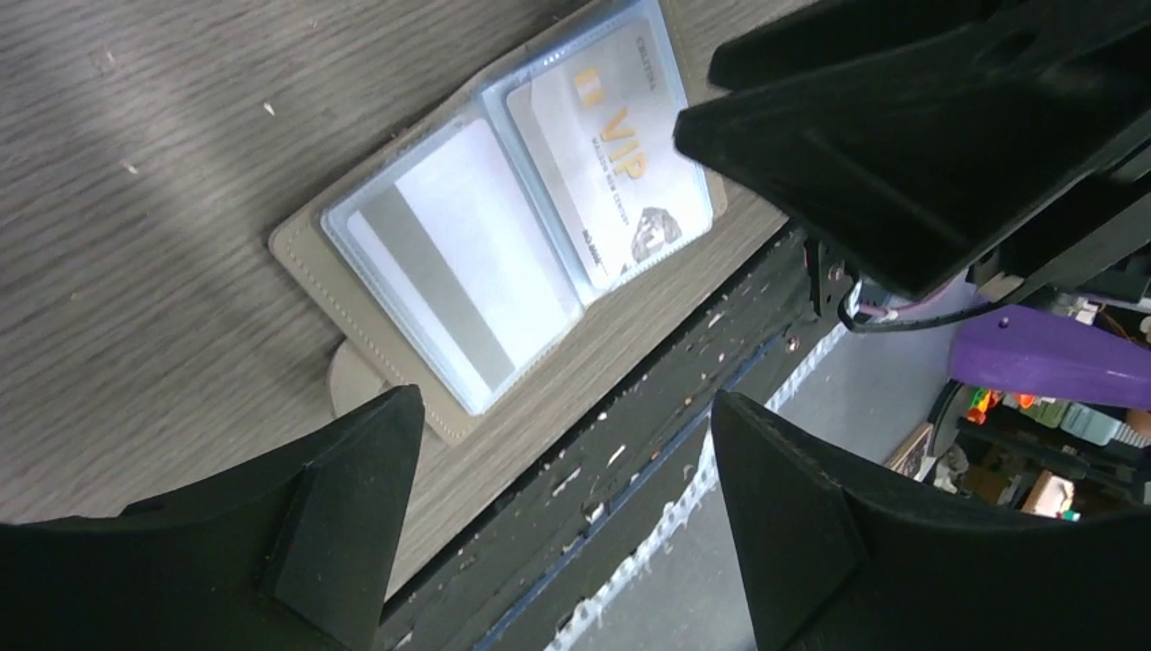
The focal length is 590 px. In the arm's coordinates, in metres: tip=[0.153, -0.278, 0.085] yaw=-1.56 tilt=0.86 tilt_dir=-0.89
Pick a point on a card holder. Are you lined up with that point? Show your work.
Card holder: pixel (521, 204)
Going straight down, the gripper lands at: (435, 330)
Error right in the picture ≈ 0.033 m
Error up in the picture ≈ 0.039 m
Picture right, in the arm's axes = (cos(yaw), sin(yaw)) = (cos(-1.56), sin(-1.56)) = (0.011, -1.000)
Picture up, in the arm's axes = (-sin(yaw), cos(yaw)) = (1.000, 0.011)
Move = error right × picture right + error up × picture up = 0.033 × (0.011, -1.000) + 0.039 × (1.000, 0.011) = (0.039, -0.033) m
Goal = tip + move = (0.153, -0.278) + (0.039, -0.033) = (0.192, -0.311) m
Length of the move = √(0.039² + (-0.033)²) = 0.051 m
Lined up (within 0.02 m)? 0.051 ≥ 0.02, so no
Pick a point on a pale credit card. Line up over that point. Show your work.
Pale credit card: pixel (593, 111)
Going straight down, the gripper lands at: (435, 330)
Error right in the picture ≈ 0.060 m
Error up in the picture ≈ 0.067 m
Picture right, in the arm's axes = (cos(yaw), sin(yaw)) = (cos(-1.56), sin(-1.56)) = (0.011, -1.000)
Picture up, in the arm's axes = (-sin(yaw), cos(yaw)) = (1.000, 0.011)
Move = error right × picture right + error up × picture up = 0.060 × (0.011, -1.000) + 0.067 × (1.000, 0.011) = (0.068, -0.059) m
Goal = tip + move = (0.153, -0.278) + (0.068, -0.059) = (0.221, -0.337) m
Length of the move = √(0.068² + (-0.059)²) = 0.090 m
Lined up to begin with (within 0.02 m)? 0.090 ≥ 0.02, so no
